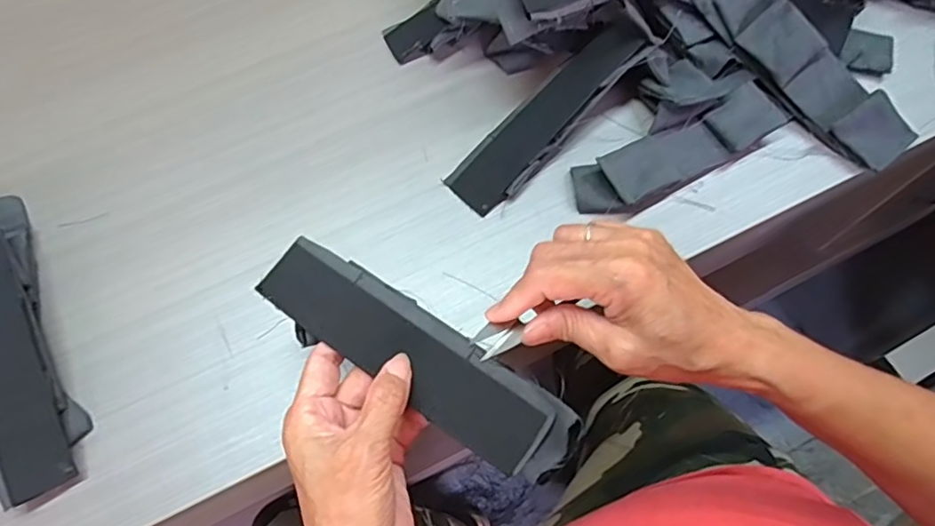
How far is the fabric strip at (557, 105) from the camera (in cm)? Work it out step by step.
Opposite edges: (637, 28), (464, 202)
True span ≈ 19.4 cm
Span in the image = √((637 - 464)² + (202 - 28)²) = 245 px
Focal length ≈ 570 px
Distance = focal length × true span / span in the image = 570 × 19.4 / 245 = 45.1 cm
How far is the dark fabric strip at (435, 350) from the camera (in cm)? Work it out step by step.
Opposite edges: (277, 264), (566, 459)
True span ≈ 19.6 cm
Span in the image = √((566 - 277)² + (459 - 264)²) = 349 px
Distance = focal length × true span / span in the image = 570 × 19.6 / 349 = 32.0 cm
